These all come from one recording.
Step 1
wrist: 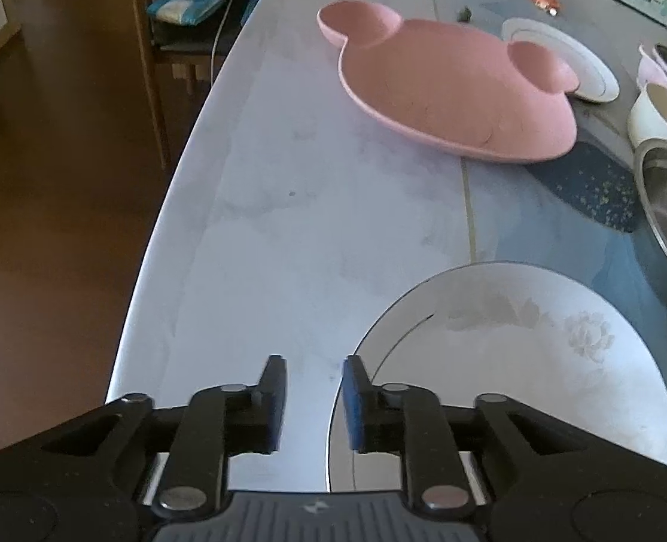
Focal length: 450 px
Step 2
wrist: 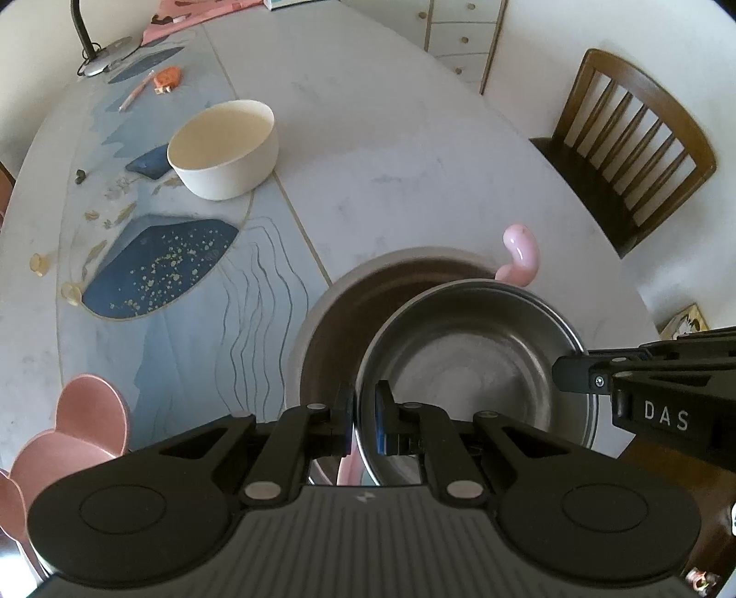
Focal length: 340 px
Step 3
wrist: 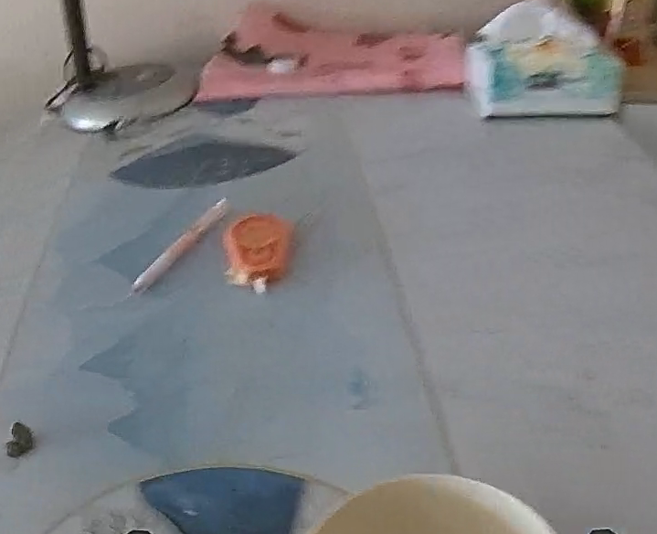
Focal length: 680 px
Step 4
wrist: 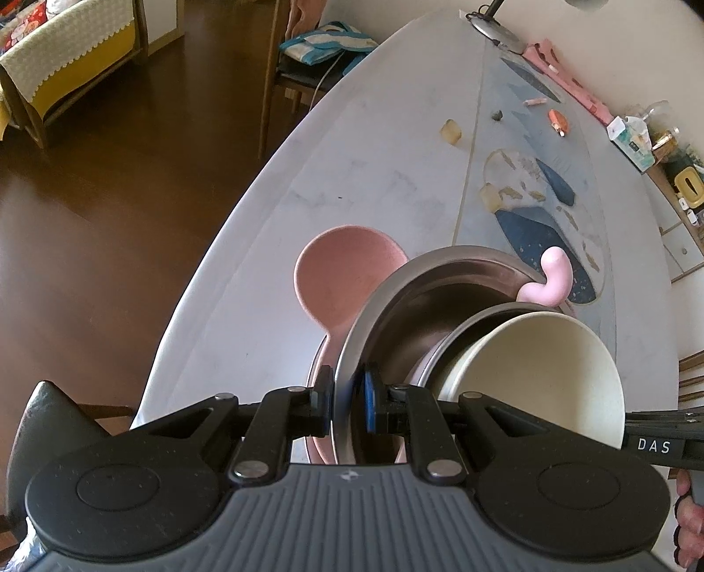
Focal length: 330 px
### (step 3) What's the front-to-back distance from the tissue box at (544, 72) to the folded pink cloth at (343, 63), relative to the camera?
0.186 m

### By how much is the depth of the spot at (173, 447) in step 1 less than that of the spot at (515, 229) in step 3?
0.481 m

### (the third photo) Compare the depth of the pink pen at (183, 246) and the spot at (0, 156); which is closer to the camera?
the pink pen at (183, 246)

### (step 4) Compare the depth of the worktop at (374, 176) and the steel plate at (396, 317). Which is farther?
the worktop

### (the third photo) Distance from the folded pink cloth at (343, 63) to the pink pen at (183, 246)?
0.449 m

